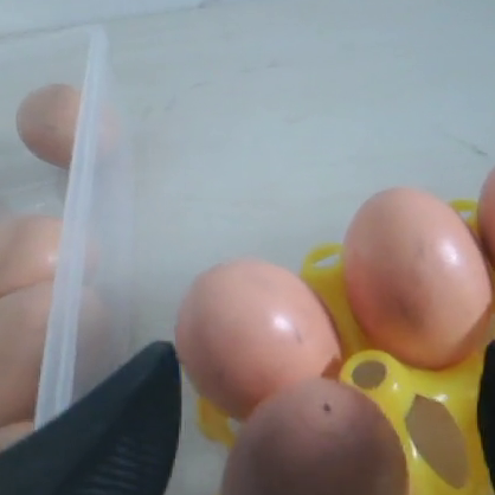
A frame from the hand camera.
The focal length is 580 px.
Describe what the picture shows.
Brown eggs sit in a yellow tray and in a clear plastic container on a pale surface, with dark gripper fingers at the edges.
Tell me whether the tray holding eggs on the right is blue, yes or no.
No, it's yellow.
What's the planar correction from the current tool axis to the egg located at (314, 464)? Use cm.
left: 0.3 cm and down: 0.1 cm
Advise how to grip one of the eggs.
Close the gripper slowly and use light, even pressure so the shell doesn't crack.
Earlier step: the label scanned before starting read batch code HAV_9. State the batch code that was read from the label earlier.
The batch code was HAV_9.
